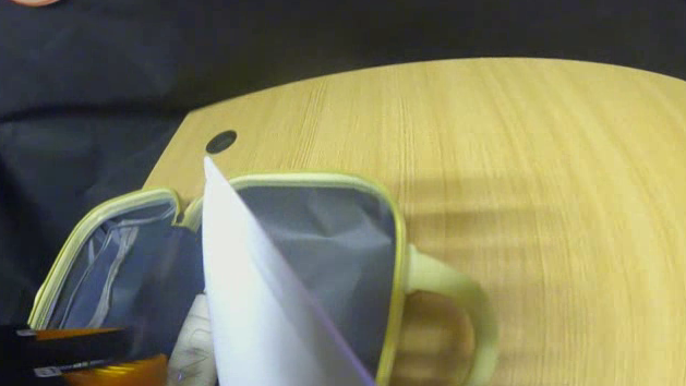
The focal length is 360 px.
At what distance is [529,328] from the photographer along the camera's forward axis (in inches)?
9.31

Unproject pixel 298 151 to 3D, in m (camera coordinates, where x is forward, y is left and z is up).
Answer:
(0.464, 0.057, 0.064)

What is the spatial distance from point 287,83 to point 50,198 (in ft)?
1.81

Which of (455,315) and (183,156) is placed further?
(183,156)

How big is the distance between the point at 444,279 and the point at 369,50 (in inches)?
15.80

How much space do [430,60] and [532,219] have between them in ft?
1.03

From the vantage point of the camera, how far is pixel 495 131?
39.0 centimetres

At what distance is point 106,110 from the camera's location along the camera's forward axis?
523mm

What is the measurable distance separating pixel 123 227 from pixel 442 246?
372mm

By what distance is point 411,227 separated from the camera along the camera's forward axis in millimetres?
335

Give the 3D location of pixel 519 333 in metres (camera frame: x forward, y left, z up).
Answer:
(0.237, -0.150, -0.115)

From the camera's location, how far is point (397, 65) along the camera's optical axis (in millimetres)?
527

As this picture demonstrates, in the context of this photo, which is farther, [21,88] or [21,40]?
[21,88]

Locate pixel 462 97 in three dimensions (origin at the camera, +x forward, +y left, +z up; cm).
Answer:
(44.6, -16.7, 15.2)

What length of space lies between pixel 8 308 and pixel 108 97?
749mm

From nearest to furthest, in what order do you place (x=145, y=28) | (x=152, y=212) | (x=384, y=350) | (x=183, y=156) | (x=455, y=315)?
(x=384, y=350) → (x=455, y=315) → (x=152, y=212) → (x=145, y=28) → (x=183, y=156)

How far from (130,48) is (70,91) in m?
0.15

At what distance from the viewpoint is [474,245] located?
0.30 meters

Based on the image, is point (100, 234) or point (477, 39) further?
point (477, 39)

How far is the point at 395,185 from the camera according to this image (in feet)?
1.23

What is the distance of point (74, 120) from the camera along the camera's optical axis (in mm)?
496

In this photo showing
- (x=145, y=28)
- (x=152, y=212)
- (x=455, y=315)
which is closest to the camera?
(x=455, y=315)

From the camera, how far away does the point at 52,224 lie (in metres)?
0.58
